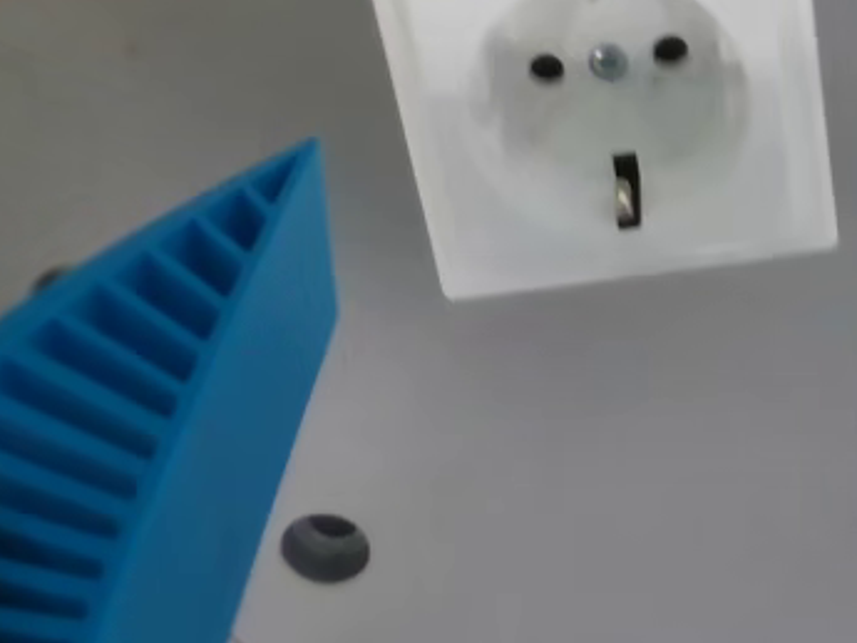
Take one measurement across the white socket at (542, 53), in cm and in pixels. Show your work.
Actual size: about 6.0 cm
Edge pixels: (393, 77), (810, 12)
Size in the image = sqrt((810 - 393)^2 + (77 - 12)^2) = 422 px
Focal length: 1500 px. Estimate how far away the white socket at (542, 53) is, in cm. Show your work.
Depth = focal length * actual size / size in the image = 1500 * 6.0 / 422 = 21.3 cm
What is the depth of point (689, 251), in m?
0.223
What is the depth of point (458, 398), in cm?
29.3
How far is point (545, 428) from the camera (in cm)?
29.6
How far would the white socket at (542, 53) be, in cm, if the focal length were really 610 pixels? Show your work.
Depth = focal length * actual size / size in the image = 610 * 6.0 / 422 = 8.7 cm
